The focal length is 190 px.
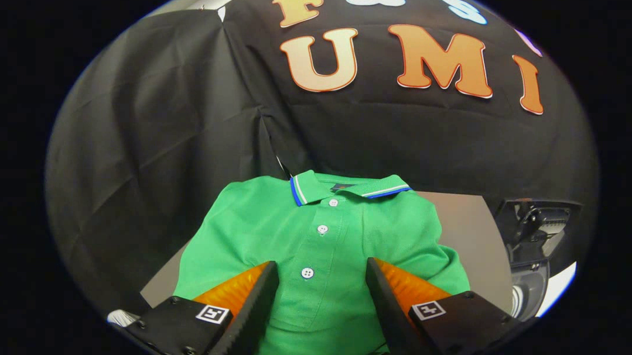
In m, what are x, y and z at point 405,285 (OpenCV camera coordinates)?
(0.056, 0.076, 0.093)

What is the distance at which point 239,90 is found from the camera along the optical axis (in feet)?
2.882

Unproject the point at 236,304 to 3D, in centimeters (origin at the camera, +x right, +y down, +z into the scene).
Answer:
(-4.4, 7.8, 7.6)

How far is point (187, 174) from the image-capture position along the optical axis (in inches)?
29.69

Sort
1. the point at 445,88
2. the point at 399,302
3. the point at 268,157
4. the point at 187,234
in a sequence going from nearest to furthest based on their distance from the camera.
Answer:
the point at 399,302
the point at 445,88
the point at 187,234
the point at 268,157

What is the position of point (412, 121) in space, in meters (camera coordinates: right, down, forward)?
(0.390, -0.271, 0.687)

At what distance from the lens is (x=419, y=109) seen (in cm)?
64.4

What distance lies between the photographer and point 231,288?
0.307ft

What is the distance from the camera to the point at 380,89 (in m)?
0.673

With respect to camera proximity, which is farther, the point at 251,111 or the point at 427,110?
the point at 251,111

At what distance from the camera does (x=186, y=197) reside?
0.758 m

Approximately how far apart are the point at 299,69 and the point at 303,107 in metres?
0.231

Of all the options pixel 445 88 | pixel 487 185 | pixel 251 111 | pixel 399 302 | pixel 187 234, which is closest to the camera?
pixel 399 302

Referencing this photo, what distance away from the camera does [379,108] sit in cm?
72.7

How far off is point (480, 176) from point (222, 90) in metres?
1.321

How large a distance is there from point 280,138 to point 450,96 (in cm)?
93.0

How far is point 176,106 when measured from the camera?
24.76 inches

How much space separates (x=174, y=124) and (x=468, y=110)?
1218 mm

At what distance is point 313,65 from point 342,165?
0.602 m

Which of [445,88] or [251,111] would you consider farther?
[251,111]

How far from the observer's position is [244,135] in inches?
38.82

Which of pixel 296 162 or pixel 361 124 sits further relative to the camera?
pixel 296 162

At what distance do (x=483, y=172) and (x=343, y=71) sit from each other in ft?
2.610
